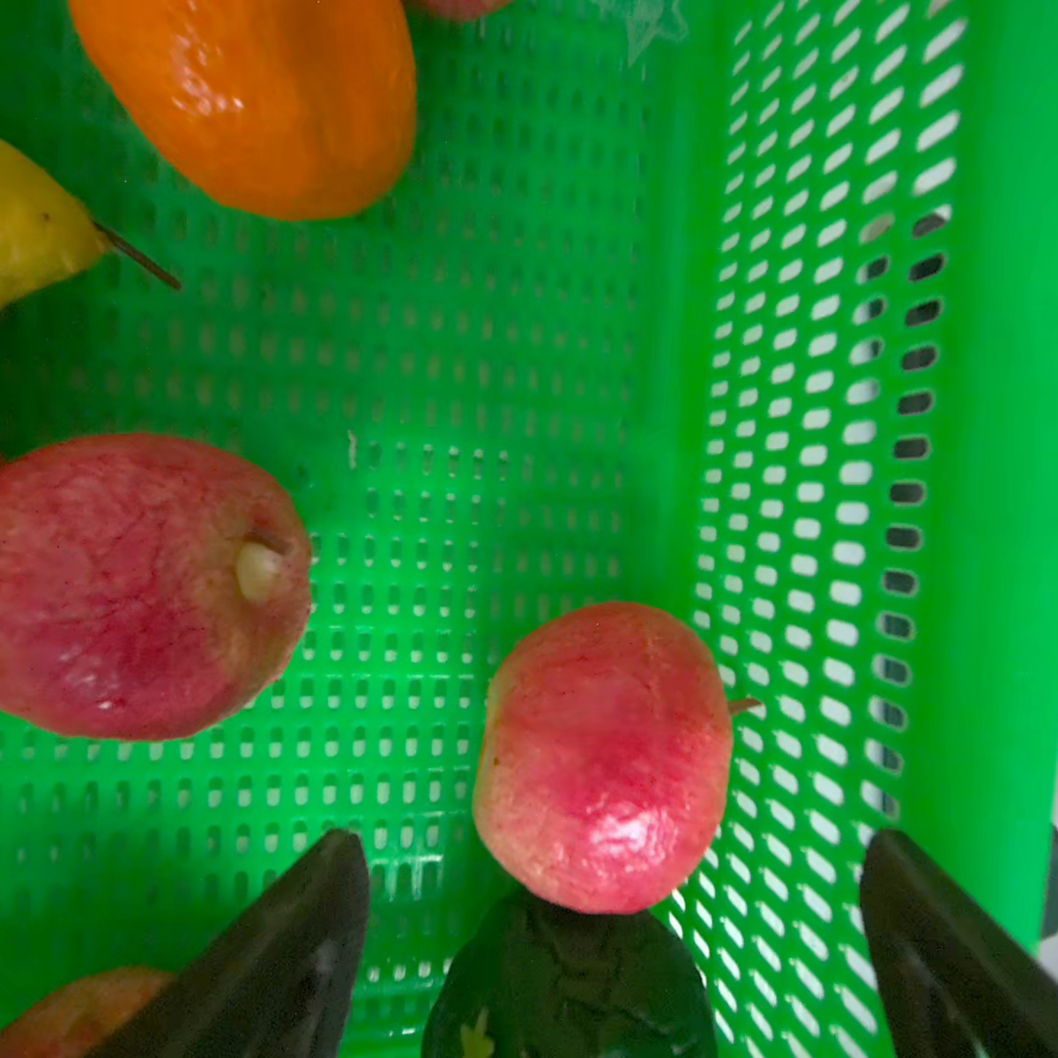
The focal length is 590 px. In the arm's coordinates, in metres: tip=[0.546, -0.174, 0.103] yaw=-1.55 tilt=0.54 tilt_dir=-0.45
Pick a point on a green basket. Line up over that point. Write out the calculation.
Green basket: pixel (827, 367)
Spot straight below the gripper: (583, 808)
Gap right in the image ≈ 0.050 m
Gap up in the image ≈ 0.081 m
Image right, in the arm's axes = (cos(yaw), sin(yaw)) = (cos(-1.55), sin(-1.55)) = (0.021, -1.000)
Image up, in the arm's axes = (-sin(yaw), cos(yaw)) = (1.000, 0.021)
Move = gap right × image right + gap up × image up = 0.050 × (0.021, -1.000) + 0.081 × (1.000, 0.021) = (0.082, -0.048) m
New position = tip + move = (0.546, -0.174) + (0.082, -0.048) = (0.628, -0.222) m
Length of the move = √(0.082² + (-0.048)²) = 0.095 m
Lined up already (within 0.02 m)? 0.095 ≥ 0.02, so no
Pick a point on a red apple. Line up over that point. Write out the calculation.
Red apple: pixel (602, 761)
Spot straight below the gripper: (583, 808)
Gap right in the image ≈ 0.004 m
Gap up in the image ≈ 0.008 m
Image right, in the arm's axes = (cos(yaw), sin(yaw)) = (cos(-1.55), sin(-1.55)) = (0.021, -1.000)
Image up, in the arm's axes = (-sin(yaw), cos(yaw)) = (1.000, 0.021)
Move = gap right × image right + gap up × image up = 0.004 × (0.021, -1.000) + 0.008 × (1.000, 0.021) = (0.008, -0.004) m
New position = tip + move = (0.546, -0.174) + (0.008, -0.004) = (0.554, -0.178) m
Length of the move = √(0.008² + (-0.004)²) = 0.009 m
Lined up already (within 0.02 m)? 0.009 < 0.02, so yes
